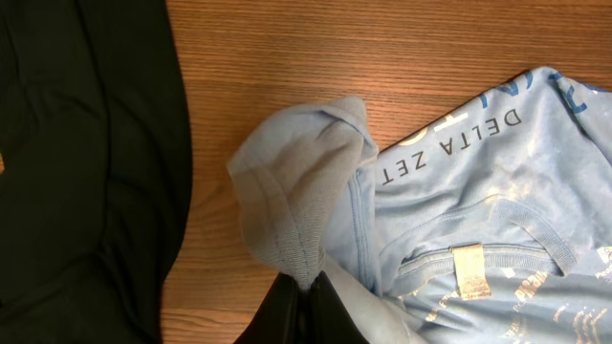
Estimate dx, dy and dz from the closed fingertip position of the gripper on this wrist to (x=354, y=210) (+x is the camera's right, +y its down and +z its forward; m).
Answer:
(0.041, -0.001, 0.171)

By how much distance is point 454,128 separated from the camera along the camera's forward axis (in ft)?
0.889

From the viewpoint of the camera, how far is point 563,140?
0.271m

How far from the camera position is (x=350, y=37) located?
26.8 cm

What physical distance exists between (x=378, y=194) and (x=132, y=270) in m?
0.220

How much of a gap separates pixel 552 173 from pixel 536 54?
0.107 meters

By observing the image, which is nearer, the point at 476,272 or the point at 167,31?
the point at 167,31

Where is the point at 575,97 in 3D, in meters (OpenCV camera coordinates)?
(0.225, -0.063, 0.259)

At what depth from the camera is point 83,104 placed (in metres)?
0.251

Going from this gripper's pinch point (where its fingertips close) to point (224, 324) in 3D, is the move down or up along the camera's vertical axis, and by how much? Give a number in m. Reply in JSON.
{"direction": "down", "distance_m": 0.112}

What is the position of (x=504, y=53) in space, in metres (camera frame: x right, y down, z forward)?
(0.175, -0.107, 0.273)

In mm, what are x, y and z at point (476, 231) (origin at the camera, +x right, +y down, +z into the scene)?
(154, 53, 281)

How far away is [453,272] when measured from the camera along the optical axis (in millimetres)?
285

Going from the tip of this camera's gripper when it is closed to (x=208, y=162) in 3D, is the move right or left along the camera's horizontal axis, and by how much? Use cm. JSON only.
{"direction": "left", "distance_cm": 8.7}

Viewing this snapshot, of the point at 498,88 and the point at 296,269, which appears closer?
the point at 296,269

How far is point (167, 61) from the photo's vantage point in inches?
10.26

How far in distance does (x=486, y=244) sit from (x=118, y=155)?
0.335m

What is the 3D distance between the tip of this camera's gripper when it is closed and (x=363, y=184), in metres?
0.178

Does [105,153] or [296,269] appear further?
[105,153]

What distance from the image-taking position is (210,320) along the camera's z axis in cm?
29.5

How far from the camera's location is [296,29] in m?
0.266

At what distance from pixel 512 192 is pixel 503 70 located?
0.359 ft

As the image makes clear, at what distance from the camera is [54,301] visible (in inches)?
10.33

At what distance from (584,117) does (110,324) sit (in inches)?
17.27

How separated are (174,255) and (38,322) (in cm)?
12.5
